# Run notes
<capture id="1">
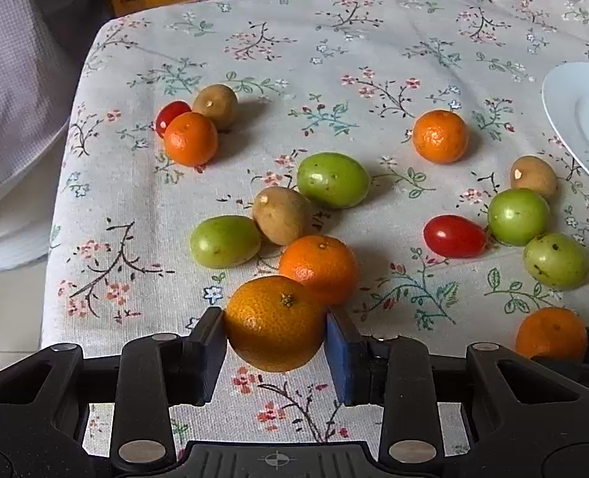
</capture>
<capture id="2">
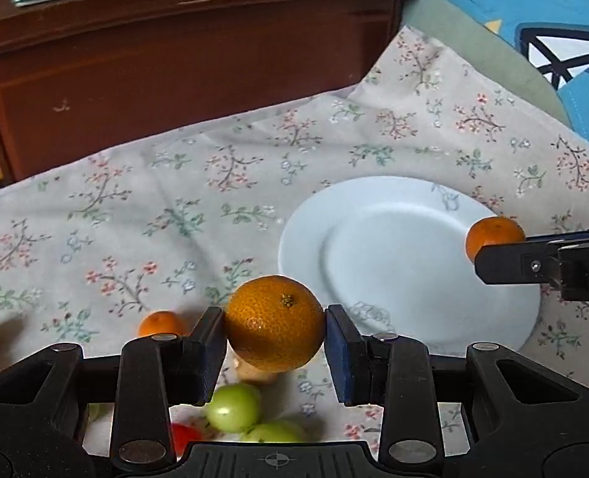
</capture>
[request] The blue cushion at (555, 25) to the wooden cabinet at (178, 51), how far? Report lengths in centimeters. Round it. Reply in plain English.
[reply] They're about 35 centimetres apart.
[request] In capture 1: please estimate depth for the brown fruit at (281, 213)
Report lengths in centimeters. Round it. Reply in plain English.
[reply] 20 centimetres, roughly.
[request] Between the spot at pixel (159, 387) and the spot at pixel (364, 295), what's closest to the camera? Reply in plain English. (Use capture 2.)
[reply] The spot at pixel (159, 387) is closest.
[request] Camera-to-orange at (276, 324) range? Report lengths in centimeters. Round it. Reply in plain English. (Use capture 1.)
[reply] It's 14 centimetres away.
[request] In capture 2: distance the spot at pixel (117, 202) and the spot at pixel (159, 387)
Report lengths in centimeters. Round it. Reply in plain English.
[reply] The distance is about 33 centimetres.
